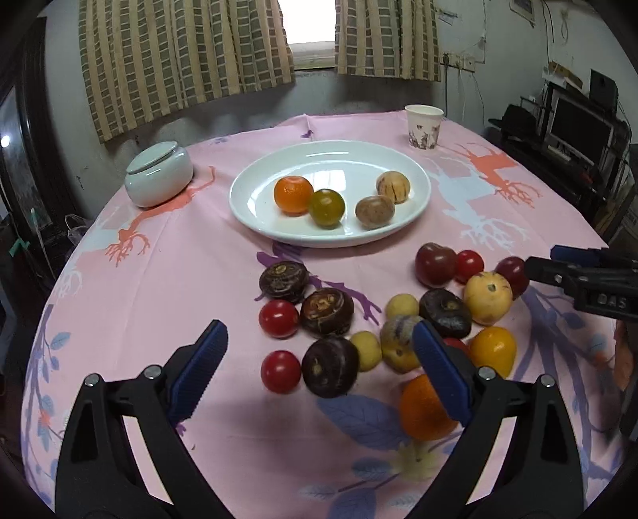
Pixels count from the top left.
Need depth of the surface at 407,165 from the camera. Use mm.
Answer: Approximately 318 millimeters.
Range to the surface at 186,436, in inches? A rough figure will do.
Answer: Approximately 5 inches.
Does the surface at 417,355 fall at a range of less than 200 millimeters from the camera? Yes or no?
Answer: Yes.
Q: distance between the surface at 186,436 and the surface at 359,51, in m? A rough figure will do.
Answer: Approximately 1.09 meters.
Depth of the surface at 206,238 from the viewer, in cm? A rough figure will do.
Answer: Approximately 27 centimeters.
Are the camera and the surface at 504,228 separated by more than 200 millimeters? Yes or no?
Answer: Yes.
